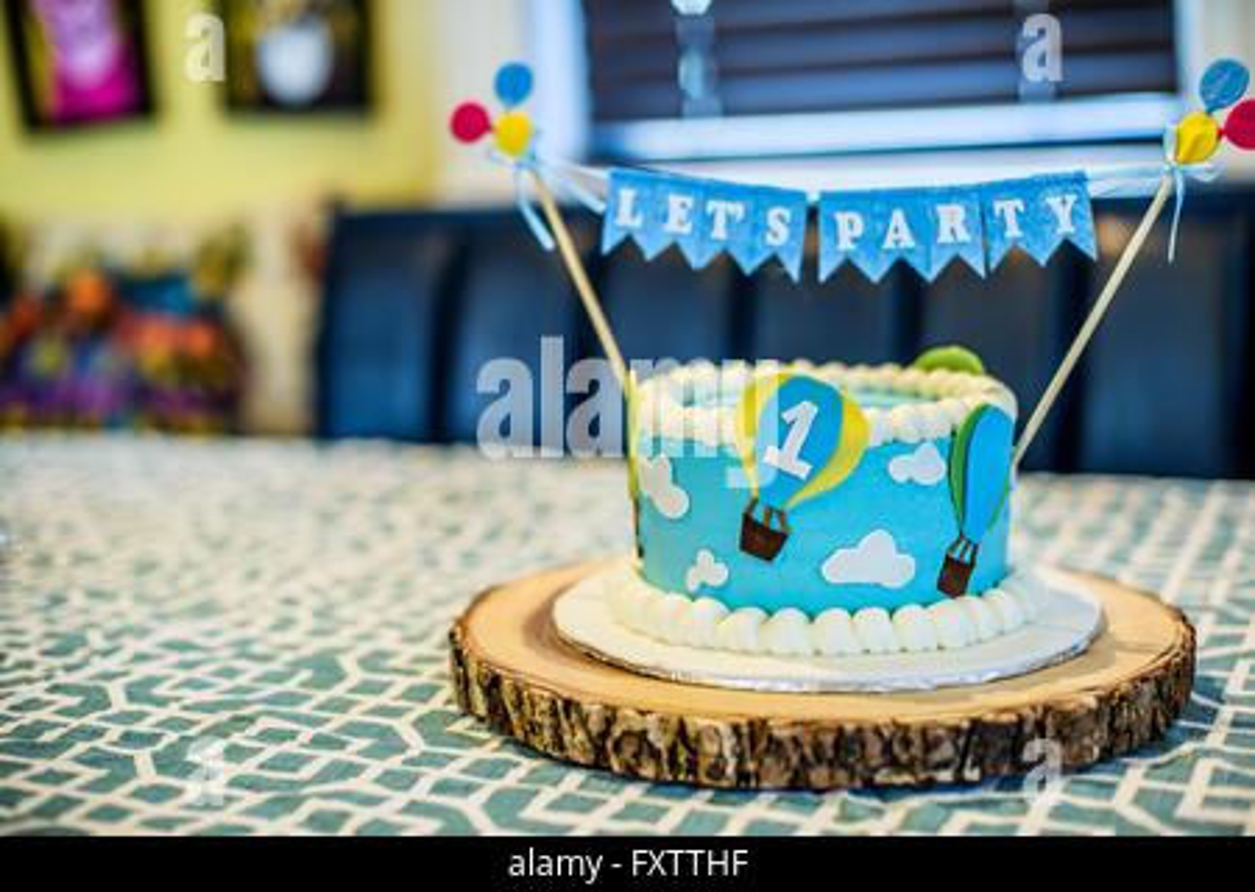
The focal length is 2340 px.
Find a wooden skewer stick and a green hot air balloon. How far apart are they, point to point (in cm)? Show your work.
Wooden skewer stick: pixel (1094, 319), depth ≈ 101.7 cm
Green hot air balloon: pixel (977, 491), depth ≈ 101.1 cm
Offset across the image ≈ 9.1 cm
Depth offset = 101.7 - 101.1 = 0.6 cm
Total distance = √(offset across the image² + depth offset²) = √(9.1² + 0.6²) = 9.1 cm
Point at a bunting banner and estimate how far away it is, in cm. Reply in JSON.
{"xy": [849, 221], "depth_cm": 103.5}
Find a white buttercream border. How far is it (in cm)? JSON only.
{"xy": [804, 628], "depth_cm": 98.3}
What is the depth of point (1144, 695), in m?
0.95
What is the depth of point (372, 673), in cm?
106.4
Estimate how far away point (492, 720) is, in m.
0.98
